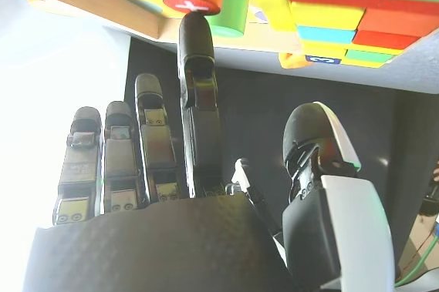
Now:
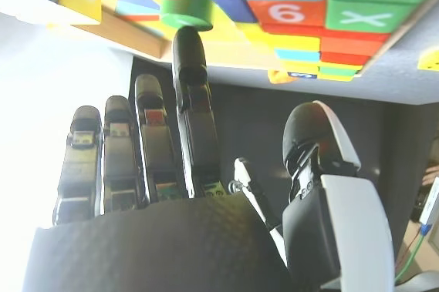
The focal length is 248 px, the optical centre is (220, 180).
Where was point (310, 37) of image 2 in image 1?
[351, 9]
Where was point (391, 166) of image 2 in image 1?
[401, 157]
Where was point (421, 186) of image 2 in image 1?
[432, 180]
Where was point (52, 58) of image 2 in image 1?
[40, 38]
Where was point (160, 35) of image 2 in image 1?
[158, 10]
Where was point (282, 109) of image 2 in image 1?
[290, 95]
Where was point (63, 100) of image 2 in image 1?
[54, 85]
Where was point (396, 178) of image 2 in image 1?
[405, 170]
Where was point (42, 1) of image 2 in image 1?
out of view
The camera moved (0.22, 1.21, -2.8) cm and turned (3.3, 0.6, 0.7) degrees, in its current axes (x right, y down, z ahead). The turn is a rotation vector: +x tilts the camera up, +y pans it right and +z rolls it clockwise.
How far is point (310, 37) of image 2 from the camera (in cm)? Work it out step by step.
In image 1: (351, 9)
Lens distortion: too large to triangulate
Depth ~ 12.0 cm
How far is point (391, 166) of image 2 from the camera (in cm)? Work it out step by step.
In image 1: (401, 157)
Lens distortion: too large to triangulate
Depth ~ 91.0 cm
